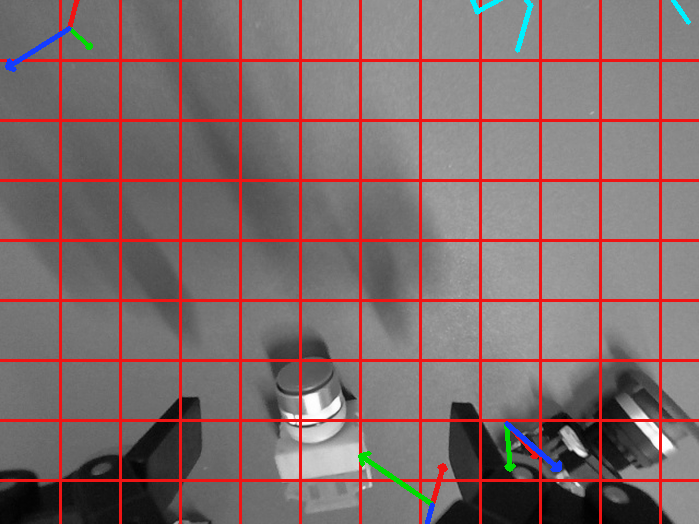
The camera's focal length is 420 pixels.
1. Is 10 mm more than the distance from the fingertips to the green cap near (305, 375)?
No
